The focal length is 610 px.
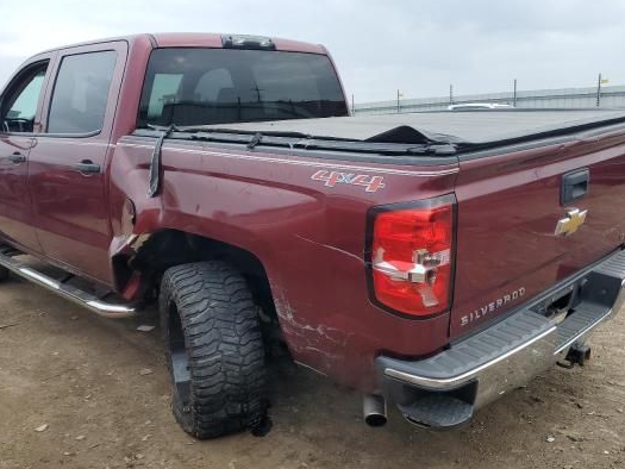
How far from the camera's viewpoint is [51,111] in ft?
13.3

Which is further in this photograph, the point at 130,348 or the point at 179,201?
the point at 130,348

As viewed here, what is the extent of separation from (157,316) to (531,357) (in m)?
3.15

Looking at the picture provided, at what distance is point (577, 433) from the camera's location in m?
2.93

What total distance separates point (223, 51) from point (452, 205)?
234 cm

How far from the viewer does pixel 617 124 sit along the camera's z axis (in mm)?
3073

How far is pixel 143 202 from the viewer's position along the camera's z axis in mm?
3054

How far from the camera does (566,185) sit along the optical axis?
8.37ft

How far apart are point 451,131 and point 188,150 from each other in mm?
1180

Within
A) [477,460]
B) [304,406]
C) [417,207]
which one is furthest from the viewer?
[304,406]

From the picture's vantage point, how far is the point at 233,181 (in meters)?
2.57

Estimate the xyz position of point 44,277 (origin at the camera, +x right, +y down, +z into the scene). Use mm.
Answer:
(-1840, 299, 4172)

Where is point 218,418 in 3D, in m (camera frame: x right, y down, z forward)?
(-0.43, 0.85, 2.79)

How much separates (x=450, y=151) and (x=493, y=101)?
1618 cm

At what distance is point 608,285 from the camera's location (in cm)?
295

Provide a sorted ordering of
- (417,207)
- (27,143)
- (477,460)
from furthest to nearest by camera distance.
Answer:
(27,143), (477,460), (417,207)

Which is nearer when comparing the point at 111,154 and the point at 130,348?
the point at 111,154

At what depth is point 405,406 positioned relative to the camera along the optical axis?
2163 mm

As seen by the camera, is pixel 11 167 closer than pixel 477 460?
No

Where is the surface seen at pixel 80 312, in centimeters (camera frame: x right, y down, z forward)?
(-187, 63, 489)

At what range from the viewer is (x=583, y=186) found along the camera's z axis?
2696mm

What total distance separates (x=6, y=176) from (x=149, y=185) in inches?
78.0

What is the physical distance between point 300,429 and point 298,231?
125 centimetres
